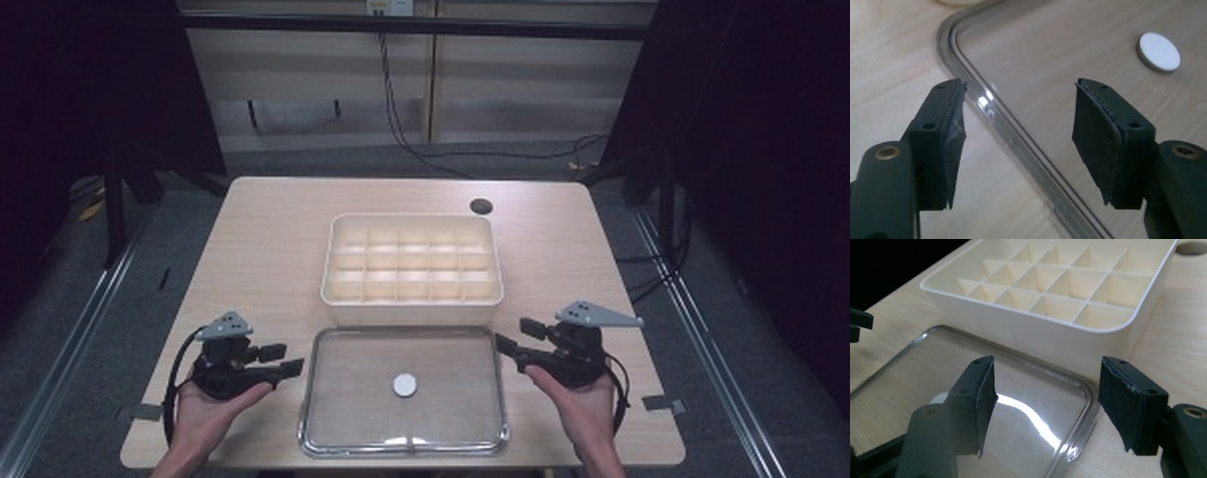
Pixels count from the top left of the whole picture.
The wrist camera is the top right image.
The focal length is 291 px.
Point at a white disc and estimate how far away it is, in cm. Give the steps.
Pixel: (1158, 50)
Edge pixels: (1140, 35), (1174, 70)
Size in the image = √((1174 − 1140)² + (70 − 35)²) = 49 px
Physical size ≈ 3.7 cm
Distance from the camera = focal length × physical size ÷ size in the image = 291 × 3.7 ÷ 49 = 22.0 cm
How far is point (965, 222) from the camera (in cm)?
14.1
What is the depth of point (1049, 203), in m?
0.155
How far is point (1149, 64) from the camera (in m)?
0.225
